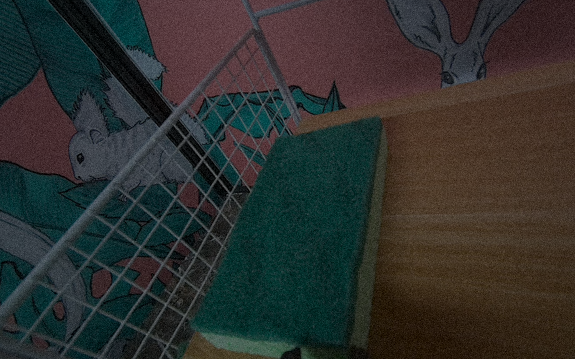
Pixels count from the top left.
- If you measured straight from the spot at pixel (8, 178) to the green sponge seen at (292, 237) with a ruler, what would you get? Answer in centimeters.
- 51.7cm.
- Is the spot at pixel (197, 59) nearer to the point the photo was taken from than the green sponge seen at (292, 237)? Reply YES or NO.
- NO.
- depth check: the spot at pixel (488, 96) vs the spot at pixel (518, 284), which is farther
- The spot at pixel (488, 96).
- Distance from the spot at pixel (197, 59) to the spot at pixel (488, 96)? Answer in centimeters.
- 45.4cm.
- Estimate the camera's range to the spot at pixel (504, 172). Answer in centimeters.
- 11.5cm.
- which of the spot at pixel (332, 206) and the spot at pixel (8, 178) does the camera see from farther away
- The spot at pixel (8, 178).
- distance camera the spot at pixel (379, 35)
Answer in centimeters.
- 33.8cm.
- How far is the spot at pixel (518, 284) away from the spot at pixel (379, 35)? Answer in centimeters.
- 31.7cm.
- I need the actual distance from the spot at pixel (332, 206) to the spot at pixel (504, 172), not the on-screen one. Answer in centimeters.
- 7.6cm.
